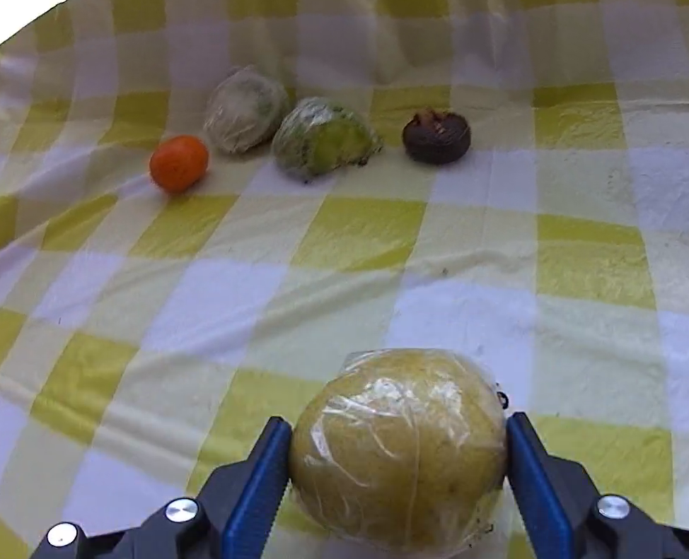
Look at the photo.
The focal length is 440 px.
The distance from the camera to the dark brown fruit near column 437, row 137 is 9.3 in.
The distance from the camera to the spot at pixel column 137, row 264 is 9.2 in.
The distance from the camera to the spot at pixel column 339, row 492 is 3.7 in.
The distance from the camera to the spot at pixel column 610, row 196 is 7.8 in.
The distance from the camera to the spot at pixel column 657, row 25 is 7.5 in.
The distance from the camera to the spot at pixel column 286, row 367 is 6.6 in.
